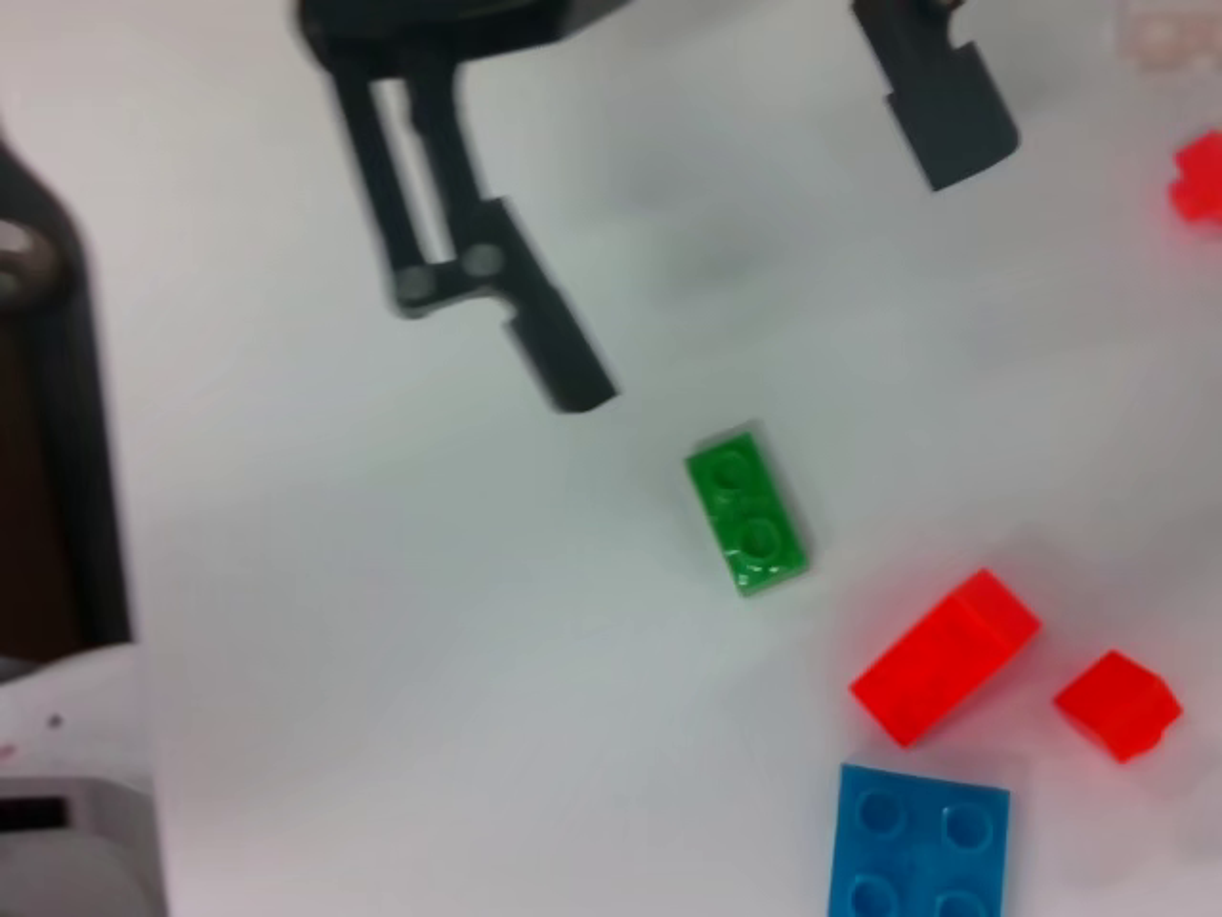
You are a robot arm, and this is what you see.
How big is the green brick at (749, 512) along its longest side?
Options: 10 centimeters | 2 centimeters | 3 centimeters | 6 centimeters
3 centimeters

3 centimeters of clearance, enough for the green brick at (749, 512)?
Options: No | Yes
Yes

